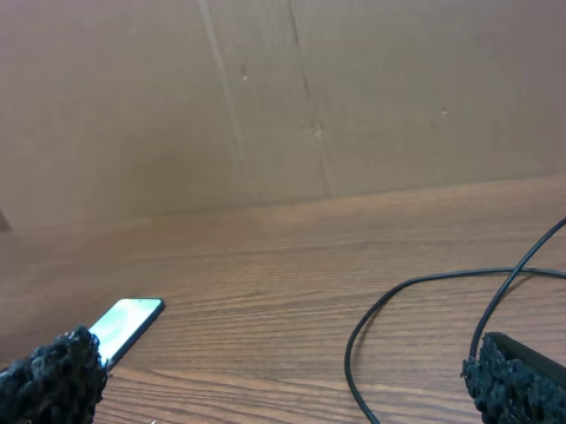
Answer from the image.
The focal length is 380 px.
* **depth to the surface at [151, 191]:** 0.773 metres
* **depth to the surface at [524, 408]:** 0.077 metres
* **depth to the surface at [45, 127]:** 0.789 metres
